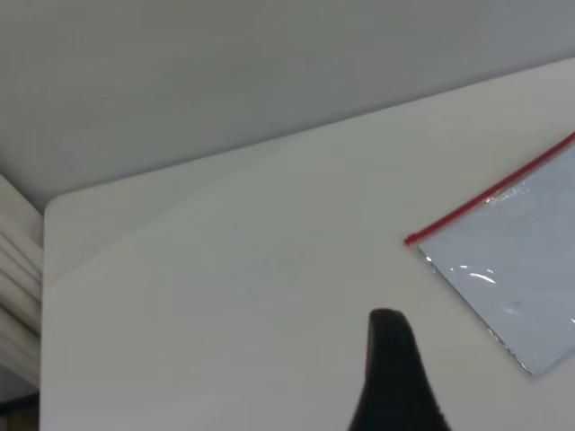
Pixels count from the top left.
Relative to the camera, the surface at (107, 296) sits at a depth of 75.7 cm.
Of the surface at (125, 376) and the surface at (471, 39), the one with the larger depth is the surface at (471, 39).
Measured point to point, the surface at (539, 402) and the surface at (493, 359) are 6.5 cm apart.
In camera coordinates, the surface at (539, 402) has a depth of 62.8 cm.
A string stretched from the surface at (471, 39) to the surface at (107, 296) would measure 65.2 cm.
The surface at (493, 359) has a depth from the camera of 65.9 cm.
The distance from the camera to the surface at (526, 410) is 62.5 cm.
